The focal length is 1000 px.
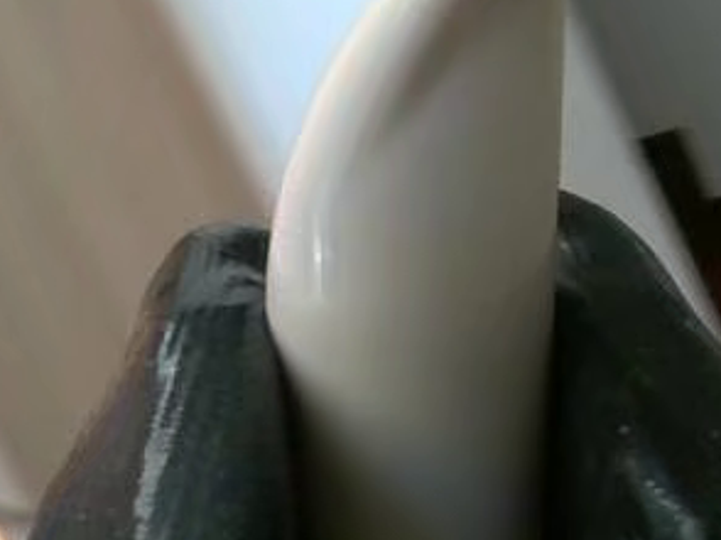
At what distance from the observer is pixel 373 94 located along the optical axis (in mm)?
61

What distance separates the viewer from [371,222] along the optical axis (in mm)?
64

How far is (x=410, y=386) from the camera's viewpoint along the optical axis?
67 millimetres

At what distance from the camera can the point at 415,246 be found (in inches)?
2.51

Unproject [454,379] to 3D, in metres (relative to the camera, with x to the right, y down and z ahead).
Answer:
(0.006, 0.007, 0.067)

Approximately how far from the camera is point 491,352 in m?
0.067

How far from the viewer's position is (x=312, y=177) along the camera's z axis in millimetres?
65

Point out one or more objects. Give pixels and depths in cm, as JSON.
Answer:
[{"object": "dustpan handle", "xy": [437, 443], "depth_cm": 6.9}]

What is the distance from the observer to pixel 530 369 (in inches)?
2.72

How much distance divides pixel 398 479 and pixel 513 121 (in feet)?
0.085

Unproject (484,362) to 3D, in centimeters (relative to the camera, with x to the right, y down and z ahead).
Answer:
(0.8, 0.6, 6.7)

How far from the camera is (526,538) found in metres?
0.074
